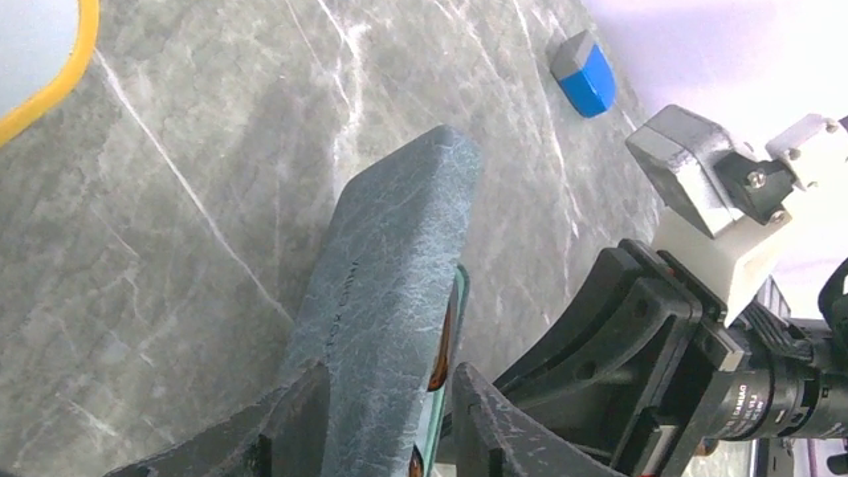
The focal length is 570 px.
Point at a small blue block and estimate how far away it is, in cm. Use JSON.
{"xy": [579, 66], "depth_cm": 39.6}
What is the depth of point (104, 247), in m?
0.187
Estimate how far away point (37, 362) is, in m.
0.169
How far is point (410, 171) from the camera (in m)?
0.196
